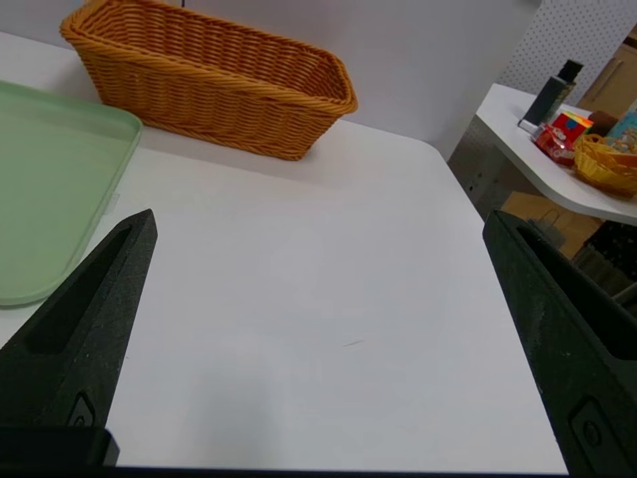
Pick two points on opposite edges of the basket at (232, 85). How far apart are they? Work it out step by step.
Actual span ≈ 26.1 cm
Opposite edges: (63, 37), (339, 116)
Apparent span = √((339 − 63)² + (116 − 37)²) = 287 px
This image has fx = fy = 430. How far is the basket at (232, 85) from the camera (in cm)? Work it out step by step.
Depth = focal length × actual span / apparent span = 430 × 26.1 / 287 = 39.1 cm
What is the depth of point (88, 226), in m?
0.320
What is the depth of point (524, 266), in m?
0.099
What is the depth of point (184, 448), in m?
0.223
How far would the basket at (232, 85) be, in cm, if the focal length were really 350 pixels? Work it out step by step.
Depth = focal length × actual span / apparent span = 350 × 26.1 / 287 = 31.8 cm
